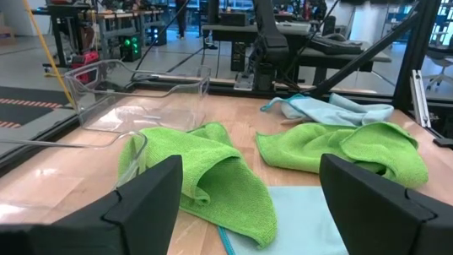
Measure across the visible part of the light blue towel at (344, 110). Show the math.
True span ≈ 25.5 cm
Edge pixels: (270, 101), (390, 116)
Span in pixels = √((390 - 270)² + (116 - 101)²) = 121 px
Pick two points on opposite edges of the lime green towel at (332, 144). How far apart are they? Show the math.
True span ≈ 24.7 cm
Edge pixels: (269, 135), (420, 158)
Span in pixels = √((420 - 269)² + (158 - 135)²) = 153 px
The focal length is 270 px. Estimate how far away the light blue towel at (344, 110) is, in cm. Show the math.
Depth = focal length × true span / span in pixels = 270 × 25.5 / 121 = 56.9 cm
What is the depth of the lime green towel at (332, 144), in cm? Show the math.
Depth = focal length × true span / span in pixels = 270 × 24.7 / 153 = 43.6 cm
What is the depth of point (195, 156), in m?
0.339
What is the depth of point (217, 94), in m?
0.764
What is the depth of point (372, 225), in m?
0.075
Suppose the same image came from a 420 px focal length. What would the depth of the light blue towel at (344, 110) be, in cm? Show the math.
Depth = focal length × true span / span in pixels = 420 × 25.5 / 121 = 88.5 cm
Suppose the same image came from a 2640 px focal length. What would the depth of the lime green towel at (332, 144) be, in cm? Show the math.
Depth = focal length × true span / span in pixels = 2640 × 24.7 / 153 = 426.2 cm
